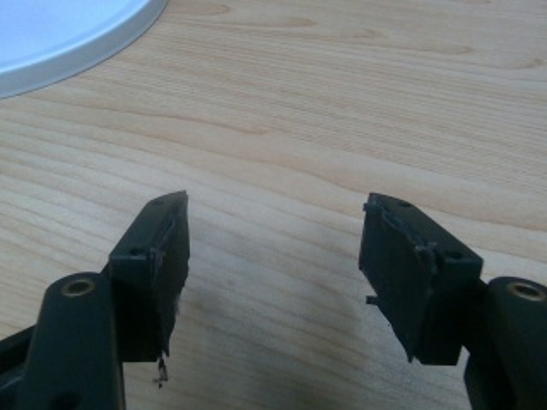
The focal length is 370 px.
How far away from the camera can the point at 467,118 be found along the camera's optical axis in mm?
173

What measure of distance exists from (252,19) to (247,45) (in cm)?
2.6

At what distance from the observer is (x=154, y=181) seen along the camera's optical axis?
0.139 metres

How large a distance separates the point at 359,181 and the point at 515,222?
56 millimetres

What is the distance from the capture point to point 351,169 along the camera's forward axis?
15.0 centimetres

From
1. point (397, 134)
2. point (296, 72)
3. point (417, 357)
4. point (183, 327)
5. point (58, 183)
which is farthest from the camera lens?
point (296, 72)

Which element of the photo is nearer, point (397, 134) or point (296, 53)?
point (397, 134)

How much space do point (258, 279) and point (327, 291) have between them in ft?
0.072

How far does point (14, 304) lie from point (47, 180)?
0.164 feet

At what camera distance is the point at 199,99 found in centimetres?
16.9

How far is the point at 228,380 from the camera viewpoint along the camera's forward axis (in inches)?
4.01

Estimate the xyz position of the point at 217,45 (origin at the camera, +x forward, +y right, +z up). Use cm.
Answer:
(19.5, -3.0, 8.5)

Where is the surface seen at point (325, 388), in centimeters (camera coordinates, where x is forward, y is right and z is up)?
(10.3, 1.4, -5.0)

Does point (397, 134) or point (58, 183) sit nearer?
point (58, 183)

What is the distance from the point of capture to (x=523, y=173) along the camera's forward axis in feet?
0.513

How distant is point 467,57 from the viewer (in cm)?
20.2

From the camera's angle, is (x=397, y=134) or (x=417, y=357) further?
(x=397, y=134)

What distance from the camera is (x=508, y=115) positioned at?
0.177 metres

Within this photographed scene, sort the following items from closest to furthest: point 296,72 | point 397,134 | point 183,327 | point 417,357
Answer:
point 417,357
point 183,327
point 397,134
point 296,72

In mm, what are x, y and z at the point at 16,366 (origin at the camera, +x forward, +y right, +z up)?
(58, -43, -27)

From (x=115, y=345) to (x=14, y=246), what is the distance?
9.4cm

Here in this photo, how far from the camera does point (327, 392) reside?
10.3 centimetres

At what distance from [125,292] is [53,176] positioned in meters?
0.095
